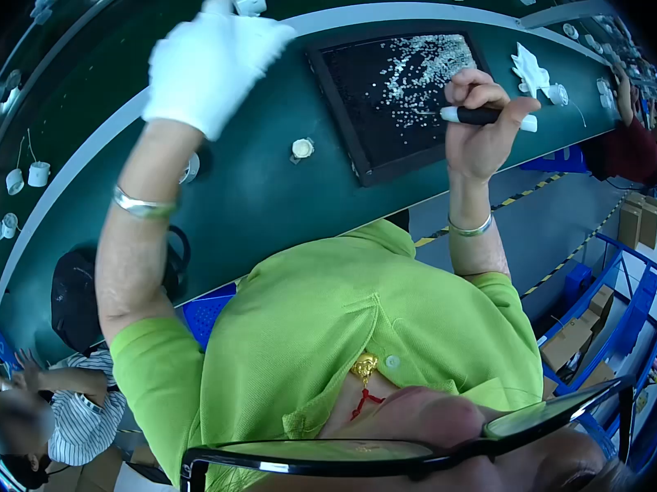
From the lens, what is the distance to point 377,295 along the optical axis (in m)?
0.208

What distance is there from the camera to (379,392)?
0.172 m

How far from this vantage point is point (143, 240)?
6.51 inches

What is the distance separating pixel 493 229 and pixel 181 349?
0.378m

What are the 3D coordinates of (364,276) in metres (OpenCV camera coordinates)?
(0.033, 0.028, 0.230)

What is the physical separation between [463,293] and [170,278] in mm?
388

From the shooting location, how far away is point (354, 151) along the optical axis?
0.308 meters

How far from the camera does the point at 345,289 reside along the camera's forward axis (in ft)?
0.707

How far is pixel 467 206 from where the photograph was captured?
24.7cm

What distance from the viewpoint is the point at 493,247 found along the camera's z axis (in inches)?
11.12

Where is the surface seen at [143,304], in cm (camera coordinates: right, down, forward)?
(-17.3, 5.2, 18.5)

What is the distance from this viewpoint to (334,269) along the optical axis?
244 millimetres

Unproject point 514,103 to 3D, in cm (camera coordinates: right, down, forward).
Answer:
(15.2, -11.9, 13.9)

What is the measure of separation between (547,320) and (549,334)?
118.9 centimetres

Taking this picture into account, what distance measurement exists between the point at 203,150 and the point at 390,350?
33.0 cm

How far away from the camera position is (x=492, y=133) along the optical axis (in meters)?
0.172
